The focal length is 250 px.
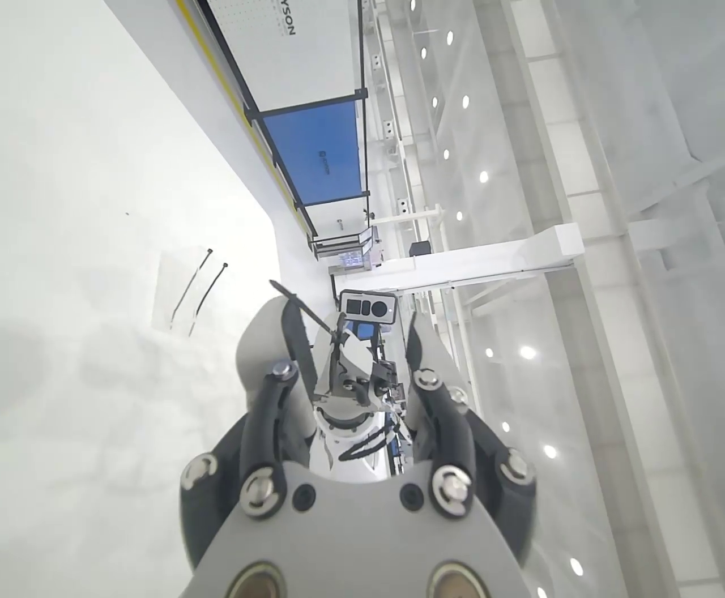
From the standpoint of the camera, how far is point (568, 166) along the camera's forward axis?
2762 millimetres

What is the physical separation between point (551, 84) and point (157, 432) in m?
4.492

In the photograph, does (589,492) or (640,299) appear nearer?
(640,299)

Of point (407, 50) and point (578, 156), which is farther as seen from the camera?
point (407, 50)

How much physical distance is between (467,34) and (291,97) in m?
4.215

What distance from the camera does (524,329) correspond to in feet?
11.896

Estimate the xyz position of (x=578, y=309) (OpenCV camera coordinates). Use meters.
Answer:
(2.570, 0.072, 2.883)

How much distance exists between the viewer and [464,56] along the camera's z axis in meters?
4.022

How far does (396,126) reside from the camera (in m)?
4.504

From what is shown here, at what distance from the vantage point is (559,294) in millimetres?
3056

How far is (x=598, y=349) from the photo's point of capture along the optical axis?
2741 mm

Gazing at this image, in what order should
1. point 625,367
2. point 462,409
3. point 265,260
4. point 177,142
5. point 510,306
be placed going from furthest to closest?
point 510,306 → point 625,367 → point 265,260 → point 177,142 → point 462,409

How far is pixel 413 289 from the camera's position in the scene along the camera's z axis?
3429mm

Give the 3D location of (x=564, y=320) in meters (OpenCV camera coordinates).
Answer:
(2.536, 0.212, 3.027)

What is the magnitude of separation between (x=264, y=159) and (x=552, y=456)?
4784mm

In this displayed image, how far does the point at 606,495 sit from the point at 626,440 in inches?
33.68

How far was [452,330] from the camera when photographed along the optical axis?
4755mm
